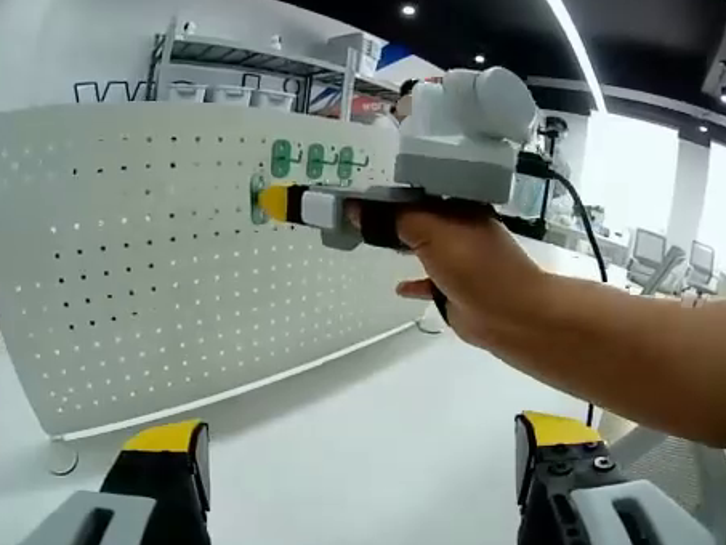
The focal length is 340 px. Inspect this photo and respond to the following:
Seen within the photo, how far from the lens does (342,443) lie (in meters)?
0.380

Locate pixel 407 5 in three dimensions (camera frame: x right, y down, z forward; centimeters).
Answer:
(50.9, -290.6, 283.6)

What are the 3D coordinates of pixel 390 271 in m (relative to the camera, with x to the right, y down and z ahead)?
(0.048, -0.001, 0.593)

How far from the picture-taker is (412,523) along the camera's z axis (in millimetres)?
276

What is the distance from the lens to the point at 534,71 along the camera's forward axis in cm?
408.3

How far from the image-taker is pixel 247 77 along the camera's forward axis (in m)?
2.438

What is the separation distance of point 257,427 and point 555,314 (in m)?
0.371

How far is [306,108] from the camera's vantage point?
2.902 m

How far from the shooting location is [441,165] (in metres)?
0.162

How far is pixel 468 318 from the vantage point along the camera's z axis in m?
0.179

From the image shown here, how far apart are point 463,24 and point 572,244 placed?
285.9 centimetres

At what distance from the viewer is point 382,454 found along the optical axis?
0.369 meters

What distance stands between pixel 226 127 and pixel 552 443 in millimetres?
368

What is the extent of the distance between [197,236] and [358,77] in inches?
111.03

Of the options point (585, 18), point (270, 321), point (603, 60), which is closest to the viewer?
point (270, 321)

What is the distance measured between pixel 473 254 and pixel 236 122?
0.288 metres

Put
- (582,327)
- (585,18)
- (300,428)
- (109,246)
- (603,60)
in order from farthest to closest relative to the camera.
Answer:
(603,60) → (585,18) → (300,428) → (109,246) → (582,327)

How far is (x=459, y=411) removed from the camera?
0.457m

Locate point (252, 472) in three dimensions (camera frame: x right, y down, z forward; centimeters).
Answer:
(-12.1, 22.2, 31.5)

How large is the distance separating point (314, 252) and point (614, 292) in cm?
37.5

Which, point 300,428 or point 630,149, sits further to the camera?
point 630,149

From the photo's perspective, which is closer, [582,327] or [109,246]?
[582,327]

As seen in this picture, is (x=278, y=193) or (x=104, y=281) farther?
(x=104, y=281)
